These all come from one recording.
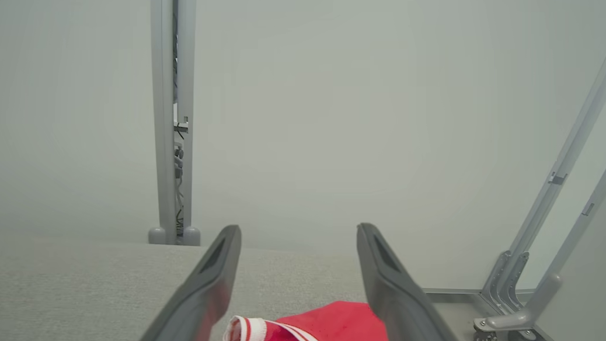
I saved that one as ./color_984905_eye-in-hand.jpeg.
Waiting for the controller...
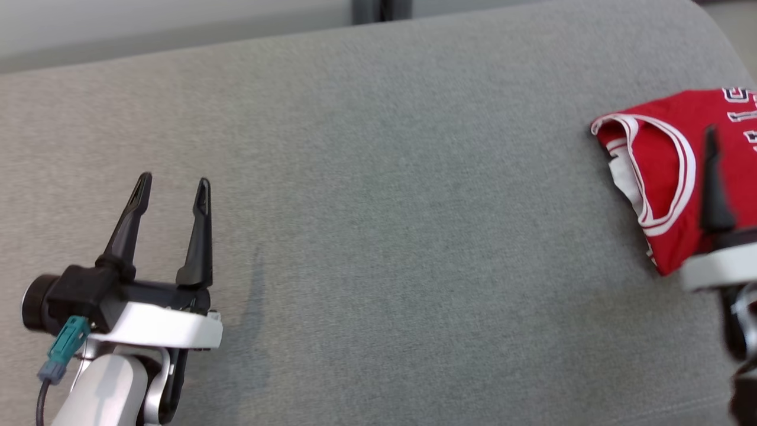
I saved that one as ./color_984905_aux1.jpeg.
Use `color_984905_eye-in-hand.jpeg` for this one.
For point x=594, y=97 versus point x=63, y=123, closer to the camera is point x=63, y=123.
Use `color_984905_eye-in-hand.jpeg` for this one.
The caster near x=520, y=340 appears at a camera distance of seventy-five centimetres.
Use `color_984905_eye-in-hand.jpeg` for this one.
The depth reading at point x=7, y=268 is twenty-nine centimetres.
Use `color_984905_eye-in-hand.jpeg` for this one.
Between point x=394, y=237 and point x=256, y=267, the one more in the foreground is point x=256, y=267.
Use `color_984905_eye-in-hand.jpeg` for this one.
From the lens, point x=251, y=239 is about seventy-two centimetres away.
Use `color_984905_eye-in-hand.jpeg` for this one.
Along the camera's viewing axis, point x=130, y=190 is sixty-three centimetres out.
